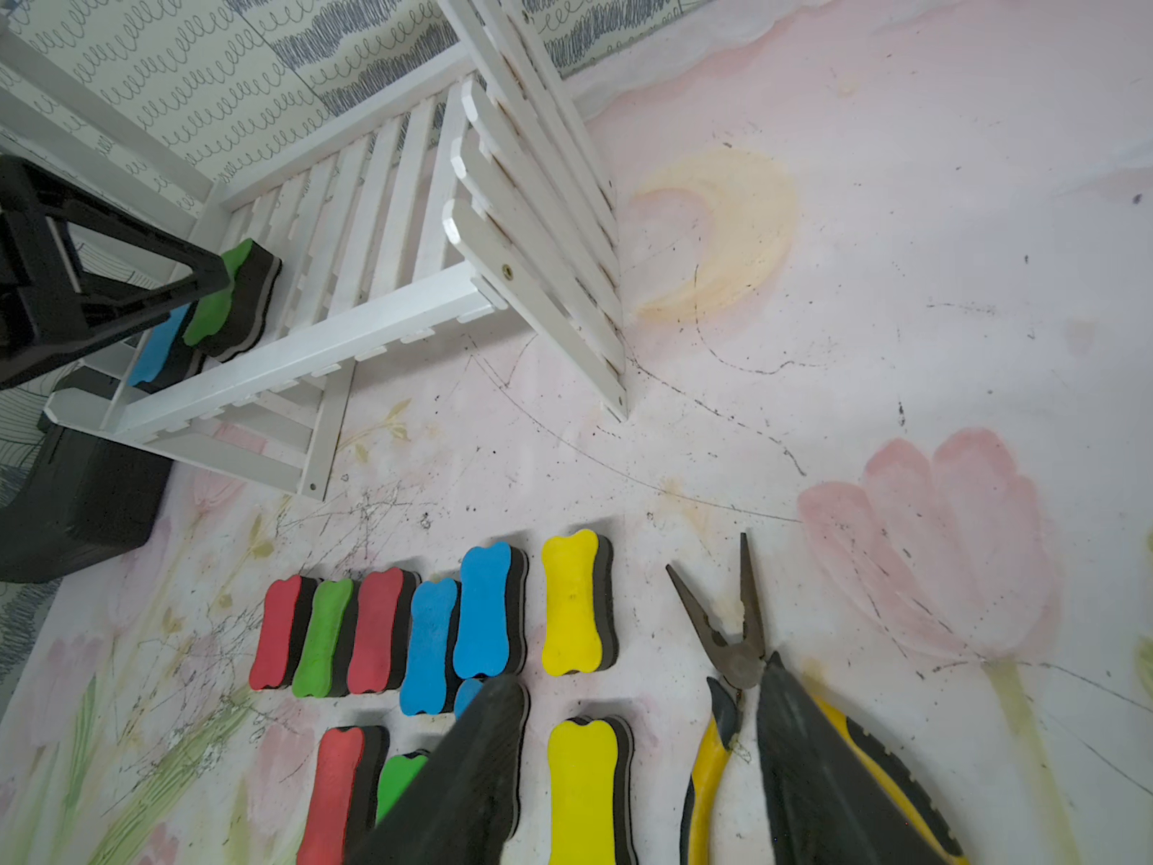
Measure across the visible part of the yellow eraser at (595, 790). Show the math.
True size ≈ 3.8 cm
Edges: (551, 791), (629, 790)
Size in pixels = sqrt((629 - 551)^2 + (791 - 790)^2) = 78 px
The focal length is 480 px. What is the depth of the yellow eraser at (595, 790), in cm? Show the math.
Depth = focal length * true size / size in pixels = 480 * 3.8 / 78 = 23.4 cm
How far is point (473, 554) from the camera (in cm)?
31.0
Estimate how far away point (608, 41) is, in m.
0.527
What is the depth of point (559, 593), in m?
0.274
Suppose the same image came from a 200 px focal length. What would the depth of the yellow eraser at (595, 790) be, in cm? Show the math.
Depth = focal length * true size / size in pixels = 200 * 3.8 / 78 = 9.7 cm
